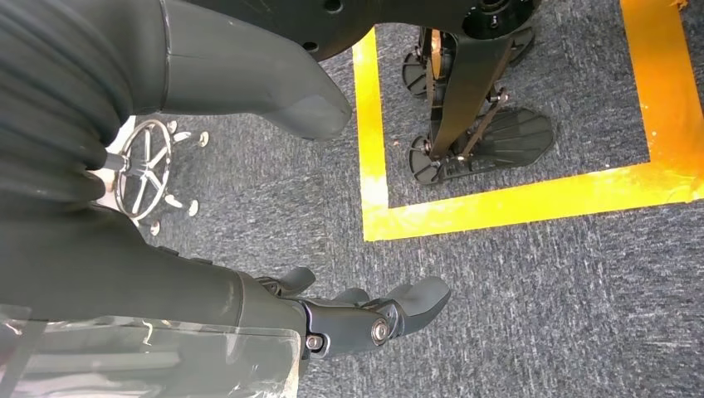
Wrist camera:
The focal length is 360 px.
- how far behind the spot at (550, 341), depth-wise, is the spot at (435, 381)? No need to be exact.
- 0.09 meters
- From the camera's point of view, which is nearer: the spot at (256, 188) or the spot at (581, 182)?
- the spot at (581, 182)
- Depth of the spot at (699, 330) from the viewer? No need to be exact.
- 0.50 meters
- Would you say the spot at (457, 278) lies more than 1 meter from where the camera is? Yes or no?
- no
